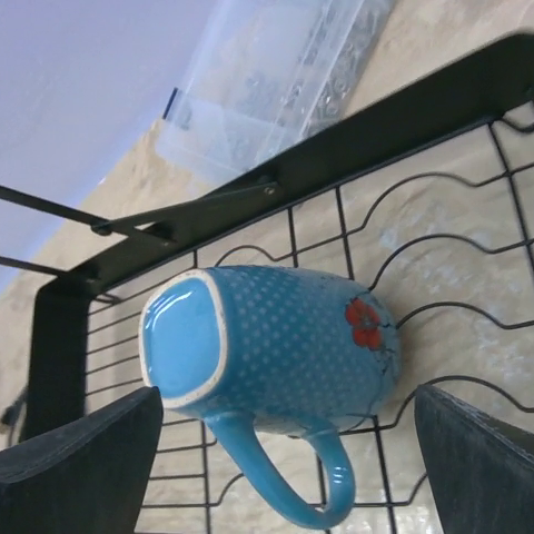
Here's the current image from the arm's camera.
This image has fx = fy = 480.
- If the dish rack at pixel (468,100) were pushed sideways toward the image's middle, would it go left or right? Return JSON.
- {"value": "left"}
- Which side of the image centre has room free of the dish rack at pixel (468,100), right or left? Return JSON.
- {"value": "left"}
